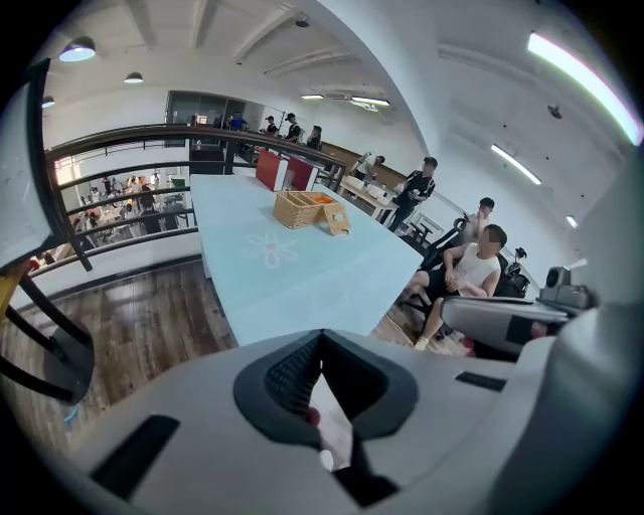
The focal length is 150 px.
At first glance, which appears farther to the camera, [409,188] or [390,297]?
[409,188]

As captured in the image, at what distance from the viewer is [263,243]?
423 mm

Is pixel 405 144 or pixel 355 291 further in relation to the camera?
pixel 405 144

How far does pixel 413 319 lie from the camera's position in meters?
1.54

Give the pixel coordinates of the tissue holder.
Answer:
(337,218)

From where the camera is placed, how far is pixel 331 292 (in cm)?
37.9

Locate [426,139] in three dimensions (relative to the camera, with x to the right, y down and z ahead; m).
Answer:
(2.230, -2.517, 2.388)

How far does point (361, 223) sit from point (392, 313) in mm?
1169

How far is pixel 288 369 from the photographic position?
6.9 cm

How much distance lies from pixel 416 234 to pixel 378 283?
1869 mm

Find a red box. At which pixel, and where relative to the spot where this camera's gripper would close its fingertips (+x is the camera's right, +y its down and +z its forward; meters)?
(283,172), offset (-0.205, -0.484, 0.597)

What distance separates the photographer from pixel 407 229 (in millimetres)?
3991

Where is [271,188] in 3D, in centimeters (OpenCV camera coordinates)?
(-27.2, -36.7, 75.6)

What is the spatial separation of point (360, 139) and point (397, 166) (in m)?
1.75

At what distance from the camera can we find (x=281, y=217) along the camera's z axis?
539 millimetres

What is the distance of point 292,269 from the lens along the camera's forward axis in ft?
1.28

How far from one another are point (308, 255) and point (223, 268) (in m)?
0.24

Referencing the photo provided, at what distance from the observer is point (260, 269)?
35.1cm

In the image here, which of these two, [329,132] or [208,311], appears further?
[329,132]
